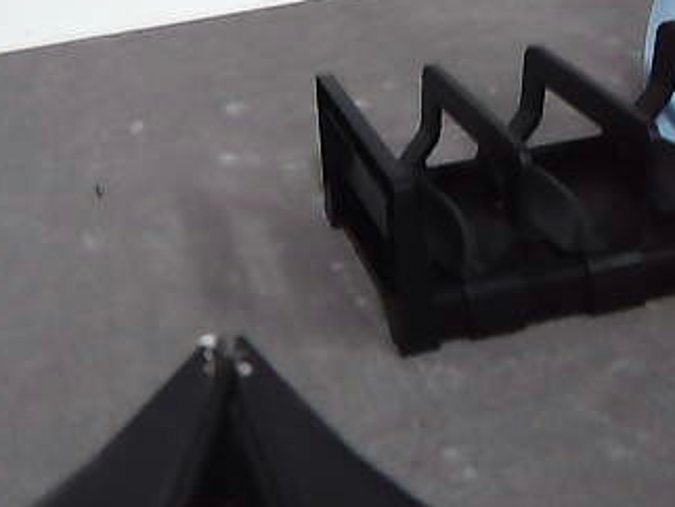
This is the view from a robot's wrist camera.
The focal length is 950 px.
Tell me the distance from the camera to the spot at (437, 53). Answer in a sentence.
The camera depth at the spot at (437, 53) is 0.67 metres.
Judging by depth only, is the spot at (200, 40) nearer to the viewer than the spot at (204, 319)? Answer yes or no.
No.
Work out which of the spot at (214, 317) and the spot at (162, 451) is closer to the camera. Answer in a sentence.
Comparing the spot at (214, 317) with the spot at (162, 451), the nearer to the camera is the spot at (162, 451).
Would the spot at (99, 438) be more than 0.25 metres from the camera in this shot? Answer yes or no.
Yes.
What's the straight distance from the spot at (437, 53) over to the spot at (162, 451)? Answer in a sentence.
Taking depth into account, the spot at (437, 53) and the spot at (162, 451) are 0.60 metres apart.
